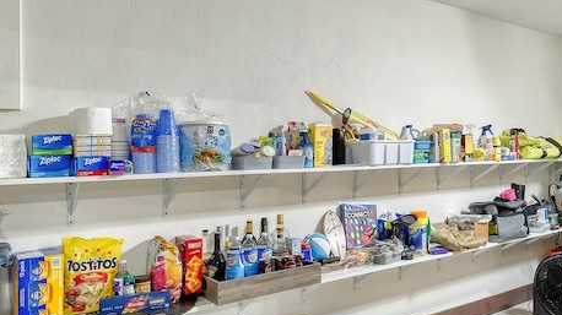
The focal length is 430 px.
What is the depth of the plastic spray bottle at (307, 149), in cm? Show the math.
Opposite edges: (302, 131), (311, 167)
Actual size ≈ 19.7 cm
Size in the image = sqrt((311 - 302)^2 + (167 - 131)^2) = 37 px
Distance = focal length * actual size / size in the image = 430 * 19.7 / 37 = 228.9 cm
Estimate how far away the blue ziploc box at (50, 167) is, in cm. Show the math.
Opposite edges: (28, 166), (71, 166)
Actual size ≈ 16.4 cm
Size in the image = 71 - 28 = 43 px
Distance = focal length * actual size / size in the image = 430 * 16.4 / 43 = 164.0 cm
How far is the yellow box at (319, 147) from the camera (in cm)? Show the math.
Opposite edges: (320, 123), (320, 166)
Actual size ≈ 23.1 cm
Size in the image = 166 - 123 = 43 px
Distance = focal length * actual size / size in the image = 430 * 23.1 / 43 = 231.0 cm
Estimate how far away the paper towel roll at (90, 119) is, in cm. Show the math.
Opposite edges: (69, 121), (112, 121)
Actual size ≈ 16.6 cm
Size in the image = 112 - 69 = 43 px
Distance = focal length * actual size / size in the image = 430 * 16.6 / 43 = 166.0 cm
